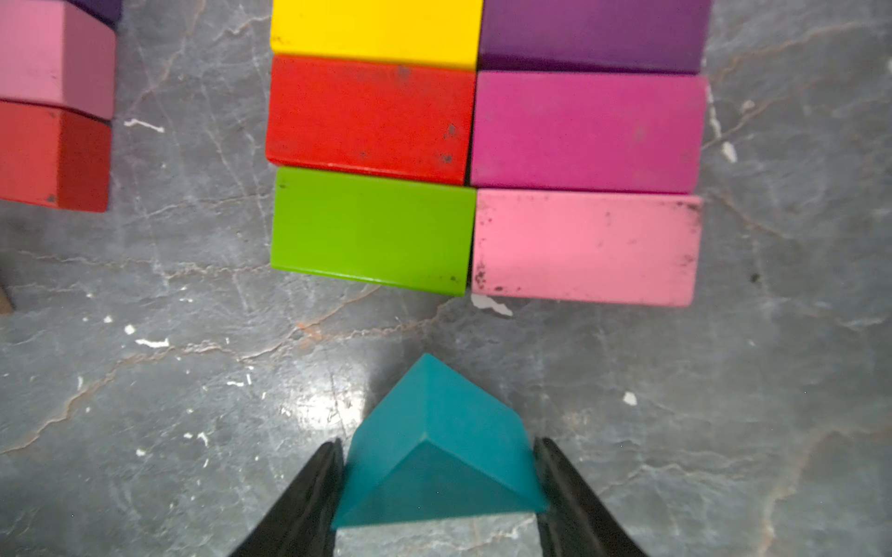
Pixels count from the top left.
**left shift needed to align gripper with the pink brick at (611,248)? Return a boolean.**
False

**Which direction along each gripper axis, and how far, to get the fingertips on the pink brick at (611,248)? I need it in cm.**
Measured from the fingertips in the end effector's frame, the pink brick at (611,248) lies 4.7 cm to the right, 5.6 cm up and 1.8 cm forward.

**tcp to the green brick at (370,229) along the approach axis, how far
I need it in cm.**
Approximately 2.6 cm.

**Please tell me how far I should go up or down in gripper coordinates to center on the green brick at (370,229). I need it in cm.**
For the arm to point straight at the green brick at (370,229), its up/down shift in the end effector's frame is 5.9 cm up.

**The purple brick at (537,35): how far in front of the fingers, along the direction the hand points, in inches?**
I'd say 1.6 in.

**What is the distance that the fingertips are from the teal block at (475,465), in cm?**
2.8 cm in a straight line.

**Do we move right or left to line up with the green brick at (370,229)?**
Left!

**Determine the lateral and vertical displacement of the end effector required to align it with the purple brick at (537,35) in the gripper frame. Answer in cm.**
You'd move 2.6 cm to the right and 10.5 cm up.

